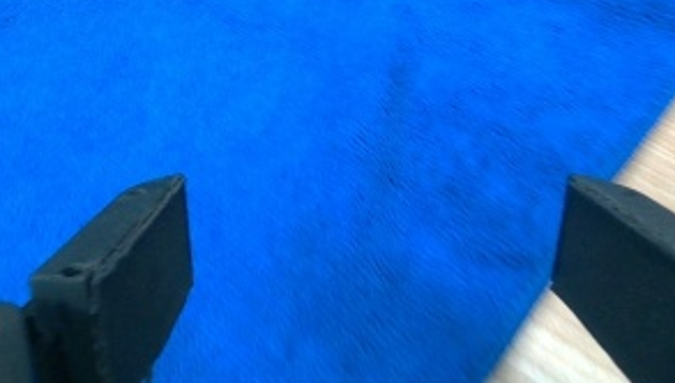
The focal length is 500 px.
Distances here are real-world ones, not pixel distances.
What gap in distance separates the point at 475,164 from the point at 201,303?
9.7cm

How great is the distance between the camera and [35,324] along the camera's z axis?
64 millimetres

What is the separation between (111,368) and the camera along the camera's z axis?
2.63 inches

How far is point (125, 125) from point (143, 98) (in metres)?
0.014

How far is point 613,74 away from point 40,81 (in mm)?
219

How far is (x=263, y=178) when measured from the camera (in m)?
0.168

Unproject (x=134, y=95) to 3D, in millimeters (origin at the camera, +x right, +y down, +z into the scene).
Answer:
(-77, -37, 188)

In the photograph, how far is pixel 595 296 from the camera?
0.086m

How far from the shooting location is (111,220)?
7.9cm

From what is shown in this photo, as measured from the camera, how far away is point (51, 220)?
0.163 meters

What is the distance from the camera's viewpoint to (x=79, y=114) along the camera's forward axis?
18.5cm

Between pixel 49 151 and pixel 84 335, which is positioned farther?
pixel 49 151

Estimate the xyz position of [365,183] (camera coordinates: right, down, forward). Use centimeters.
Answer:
(0.9, -0.3, 16.5)

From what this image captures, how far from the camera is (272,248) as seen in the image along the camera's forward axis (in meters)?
0.155

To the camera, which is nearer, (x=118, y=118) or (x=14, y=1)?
(x=118, y=118)

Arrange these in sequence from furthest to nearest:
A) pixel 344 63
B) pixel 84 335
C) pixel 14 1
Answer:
pixel 14 1, pixel 344 63, pixel 84 335

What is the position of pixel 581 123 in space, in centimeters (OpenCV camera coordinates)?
(8.4, -2.4, 17.2)

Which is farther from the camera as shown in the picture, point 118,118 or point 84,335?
point 118,118

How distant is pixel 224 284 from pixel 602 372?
10.6 cm

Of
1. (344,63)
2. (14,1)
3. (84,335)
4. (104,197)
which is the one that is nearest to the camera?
(84,335)

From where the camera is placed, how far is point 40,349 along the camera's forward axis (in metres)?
0.064

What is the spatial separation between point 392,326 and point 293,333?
28 mm

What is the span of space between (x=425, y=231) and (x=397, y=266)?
1.4cm
